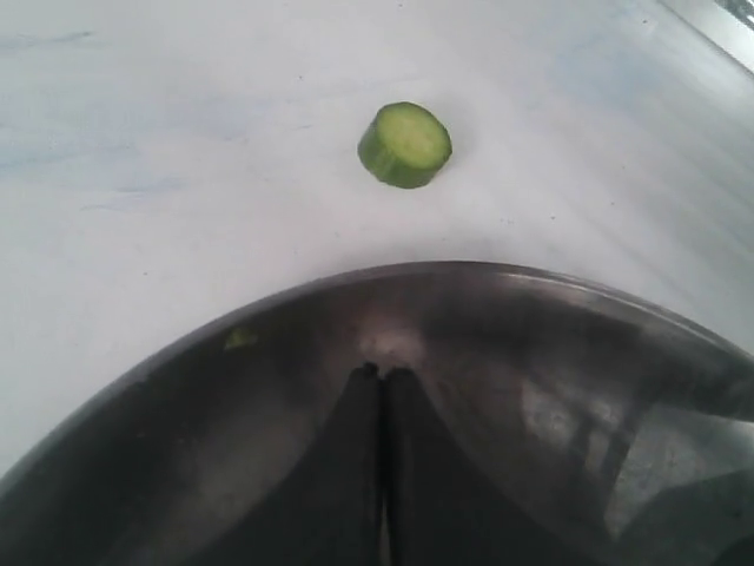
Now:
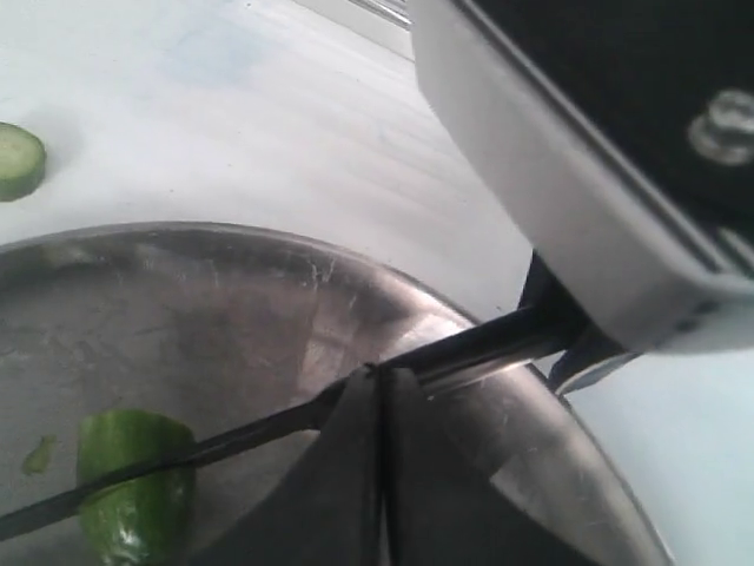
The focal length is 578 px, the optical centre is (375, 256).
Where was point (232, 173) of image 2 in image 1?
[613, 215]
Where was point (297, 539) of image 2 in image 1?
on the gripper
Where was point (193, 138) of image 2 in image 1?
[577, 163]
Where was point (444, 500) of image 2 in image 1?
on the gripper
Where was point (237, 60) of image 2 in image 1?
[626, 83]
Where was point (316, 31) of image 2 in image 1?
[711, 66]
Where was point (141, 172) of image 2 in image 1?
[524, 190]
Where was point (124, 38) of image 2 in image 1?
[518, 34]
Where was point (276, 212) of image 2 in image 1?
[658, 275]
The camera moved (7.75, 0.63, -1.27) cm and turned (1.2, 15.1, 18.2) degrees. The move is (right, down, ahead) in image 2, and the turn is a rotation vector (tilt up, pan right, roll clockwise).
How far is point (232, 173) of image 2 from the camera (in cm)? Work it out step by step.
Match in image 1: (613, 215)
Lens distortion: small
With the camera's turn undone = (613, 215) rotated by (-1.2, -15.1, -18.2) degrees = (430, 185)
Disparity in x = 430 - 232 = 198 px
Pixels from centre = 430 - 375 = 55 px
Depth = (focal length * move right - pixels from centre * move ahead) / disparity = (578 * 7.75 - 55 * (-1.27)) / 198 = (4479.5 - (-69.85)) / 198 = 4549.35 / 198 = 23.0 cm
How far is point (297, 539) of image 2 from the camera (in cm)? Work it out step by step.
Match in image 1: it moves with the camera, so can't triangulate
Depth by eye ~ 6.3 cm
